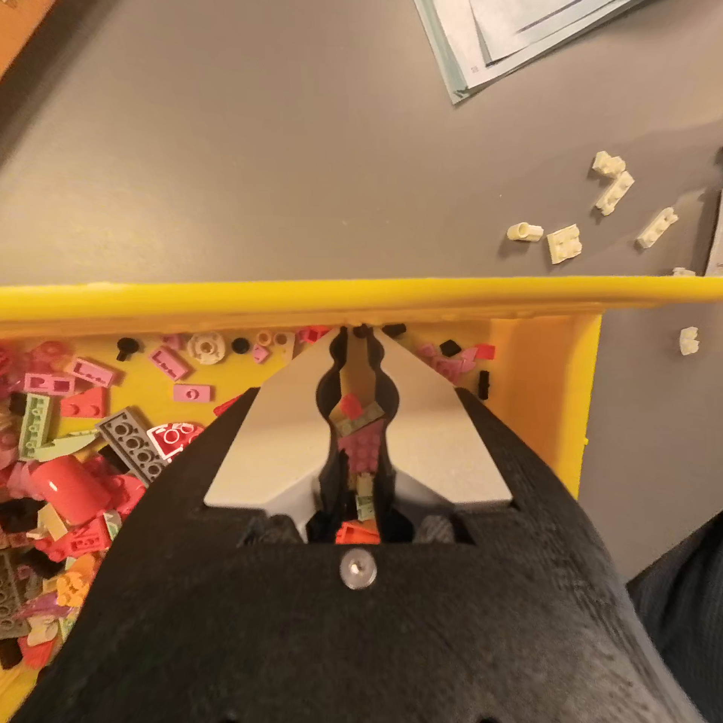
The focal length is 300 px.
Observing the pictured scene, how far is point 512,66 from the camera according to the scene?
14.4cm

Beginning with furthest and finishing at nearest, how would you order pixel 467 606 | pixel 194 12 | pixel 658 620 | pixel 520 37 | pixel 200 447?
pixel 658 620 → pixel 520 37 → pixel 194 12 → pixel 200 447 → pixel 467 606

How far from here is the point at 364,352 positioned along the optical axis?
16.0 centimetres

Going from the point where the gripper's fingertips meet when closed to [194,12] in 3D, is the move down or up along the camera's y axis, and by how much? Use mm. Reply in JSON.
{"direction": "up", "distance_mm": 123}

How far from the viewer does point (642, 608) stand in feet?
0.963

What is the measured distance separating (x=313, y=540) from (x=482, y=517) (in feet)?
0.443

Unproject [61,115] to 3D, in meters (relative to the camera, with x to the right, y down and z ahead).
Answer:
(-0.118, -0.097, 0.119)

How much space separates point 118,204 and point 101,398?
0.085 meters

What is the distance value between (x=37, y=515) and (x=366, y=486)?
0.517 feet

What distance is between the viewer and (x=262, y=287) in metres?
0.052

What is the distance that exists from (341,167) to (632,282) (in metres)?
0.126

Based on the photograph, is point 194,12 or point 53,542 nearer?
point 194,12

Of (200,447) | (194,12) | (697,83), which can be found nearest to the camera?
(200,447)

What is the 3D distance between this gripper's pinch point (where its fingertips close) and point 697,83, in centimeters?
22.5

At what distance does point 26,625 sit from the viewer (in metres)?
0.150

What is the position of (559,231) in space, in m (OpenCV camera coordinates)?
(0.106, -0.069, 0.162)

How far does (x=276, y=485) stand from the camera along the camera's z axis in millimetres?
67

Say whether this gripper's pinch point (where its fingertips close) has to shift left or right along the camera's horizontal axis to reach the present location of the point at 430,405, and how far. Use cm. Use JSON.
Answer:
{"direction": "right", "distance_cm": 2.0}

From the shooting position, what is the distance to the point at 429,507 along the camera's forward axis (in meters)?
0.067

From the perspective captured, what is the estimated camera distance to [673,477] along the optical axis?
0.218 meters

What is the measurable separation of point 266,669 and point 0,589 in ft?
0.667

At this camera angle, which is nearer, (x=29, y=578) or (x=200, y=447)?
(x=200, y=447)

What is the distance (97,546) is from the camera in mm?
146

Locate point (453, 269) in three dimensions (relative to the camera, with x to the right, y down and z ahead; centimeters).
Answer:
(4.8, -4.9, 16.0)

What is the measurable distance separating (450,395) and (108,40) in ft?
0.608

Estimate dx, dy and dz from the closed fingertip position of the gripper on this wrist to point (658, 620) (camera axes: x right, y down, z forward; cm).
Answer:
(27.9, 25.8, 13.3)

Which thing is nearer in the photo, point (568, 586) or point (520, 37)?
point (568, 586)
